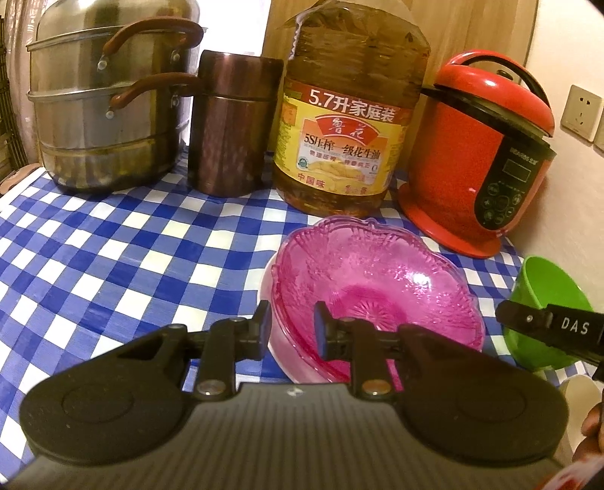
(1) For this image, is the camera closer to the steel steamer pot at (106, 96) or not, when compared with the spot at (278, 343)?
Solution: nope
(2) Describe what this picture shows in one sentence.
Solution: A black two-jawed gripper reaches over a table with a blue and white checked cloth, where a pink bowl, a green bowl, a large bottle of oil, a brown canister, a steel steamer pot and a red cooker are set out.
(3) Please estimate how far the point at (429, 126) lies from the copper canister at (230, 124).
Solution: The distance is about 26.6 cm.
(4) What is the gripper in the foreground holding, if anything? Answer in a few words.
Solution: Nothing, its jaws are open
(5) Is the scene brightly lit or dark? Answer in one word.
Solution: Bright
(6) Compared to the large oil bottle at (347, 113), how much farther from the lens is the copper canister at (230, 124)?
Solution: The copper canister at (230, 124) sits 5.8 cm further back.
(7) Say how far the red rice cooker at (483, 158) is from the point at (354, 154).
Solution: I get 16.1 cm.
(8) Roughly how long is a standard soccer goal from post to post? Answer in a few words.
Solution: About 7.3 metres
